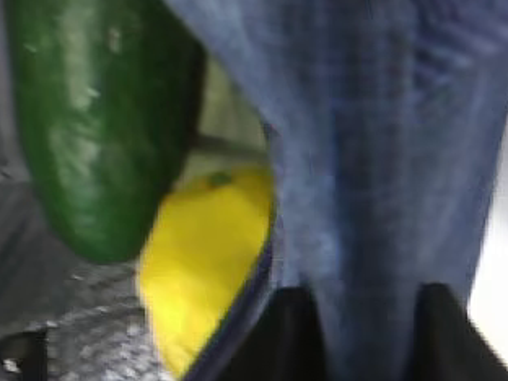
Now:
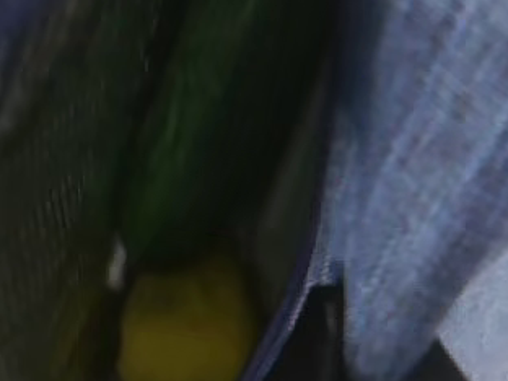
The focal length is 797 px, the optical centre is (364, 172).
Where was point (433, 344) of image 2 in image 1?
on the gripper
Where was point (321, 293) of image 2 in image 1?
on the gripper
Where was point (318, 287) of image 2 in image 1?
on the gripper
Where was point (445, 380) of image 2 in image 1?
on the gripper
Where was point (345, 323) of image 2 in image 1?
on the gripper
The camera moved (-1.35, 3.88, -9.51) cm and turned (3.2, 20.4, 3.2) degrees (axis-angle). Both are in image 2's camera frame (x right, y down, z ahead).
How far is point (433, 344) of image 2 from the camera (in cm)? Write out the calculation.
Match in image 1: it moves with the camera, so can't triangulate
Depth ≈ 9.7 cm
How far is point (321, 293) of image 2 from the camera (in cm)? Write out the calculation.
Match in image 1: it moves with the camera, so can't triangulate
Depth ≈ 11.2 cm
